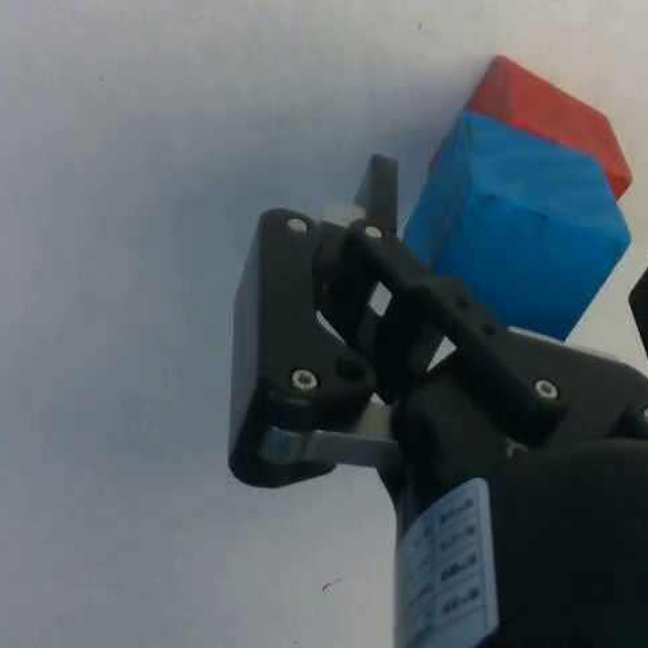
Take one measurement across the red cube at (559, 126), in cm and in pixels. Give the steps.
Actual size: about 6.1 cm
Edge pixels: (482, 80), (628, 167)
Apparent size = sqrt((628 - 482)^2 + (167 - 80)^2) = 170 px
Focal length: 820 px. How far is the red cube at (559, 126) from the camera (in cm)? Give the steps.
Depth = focal length * actual size / apparent size = 820 * 6.1 / 170 = 29.4 cm
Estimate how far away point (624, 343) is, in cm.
38.4
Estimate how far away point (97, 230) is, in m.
0.33
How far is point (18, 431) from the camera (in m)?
0.40
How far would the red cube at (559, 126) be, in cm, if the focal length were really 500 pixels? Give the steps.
Depth = focal length * actual size / apparent size = 500 * 6.1 / 170 = 17.9 cm
